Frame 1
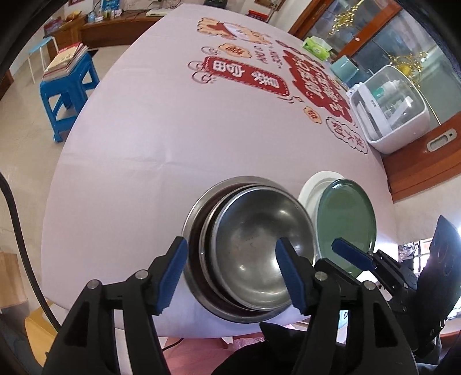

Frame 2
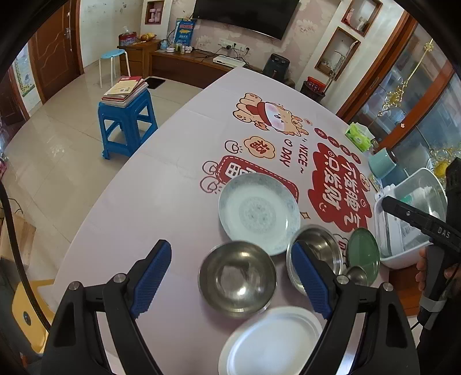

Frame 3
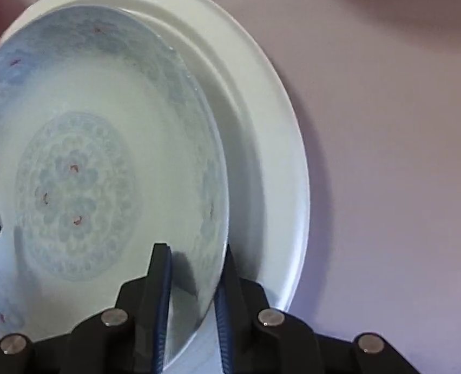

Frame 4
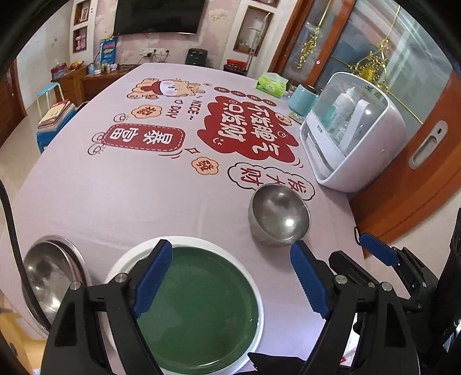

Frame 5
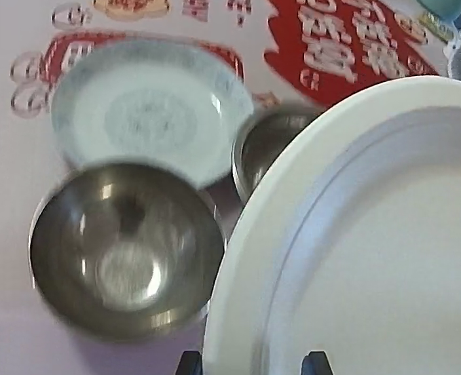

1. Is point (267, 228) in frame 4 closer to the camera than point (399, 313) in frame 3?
no
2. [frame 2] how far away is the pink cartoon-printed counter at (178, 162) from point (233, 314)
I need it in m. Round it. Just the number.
0.33
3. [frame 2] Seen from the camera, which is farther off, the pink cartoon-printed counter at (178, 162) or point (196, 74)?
point (196, 74)
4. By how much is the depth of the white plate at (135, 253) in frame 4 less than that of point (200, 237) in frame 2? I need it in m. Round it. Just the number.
0.12
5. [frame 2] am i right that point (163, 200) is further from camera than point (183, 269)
yes
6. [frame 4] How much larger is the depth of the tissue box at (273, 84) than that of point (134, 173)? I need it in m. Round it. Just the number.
0.38
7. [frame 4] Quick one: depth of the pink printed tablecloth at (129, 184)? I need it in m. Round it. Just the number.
0.29
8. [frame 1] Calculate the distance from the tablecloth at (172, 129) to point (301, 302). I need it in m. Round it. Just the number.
0.24
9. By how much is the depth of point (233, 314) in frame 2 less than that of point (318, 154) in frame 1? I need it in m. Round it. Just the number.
0.09
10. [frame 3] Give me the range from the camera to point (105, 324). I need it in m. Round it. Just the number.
0.07
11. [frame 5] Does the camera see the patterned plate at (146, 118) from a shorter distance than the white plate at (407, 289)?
no
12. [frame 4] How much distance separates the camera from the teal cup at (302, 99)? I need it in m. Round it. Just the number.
0.62
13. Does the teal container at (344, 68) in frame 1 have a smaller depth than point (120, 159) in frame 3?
no
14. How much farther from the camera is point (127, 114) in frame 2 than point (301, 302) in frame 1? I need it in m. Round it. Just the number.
0.77
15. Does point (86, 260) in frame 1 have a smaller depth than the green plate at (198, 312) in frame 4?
yes
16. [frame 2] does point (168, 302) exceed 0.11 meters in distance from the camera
yes
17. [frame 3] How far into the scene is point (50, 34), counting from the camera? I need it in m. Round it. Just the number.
0.13
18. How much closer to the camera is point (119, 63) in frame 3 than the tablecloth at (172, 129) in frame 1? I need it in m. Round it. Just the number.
0.10
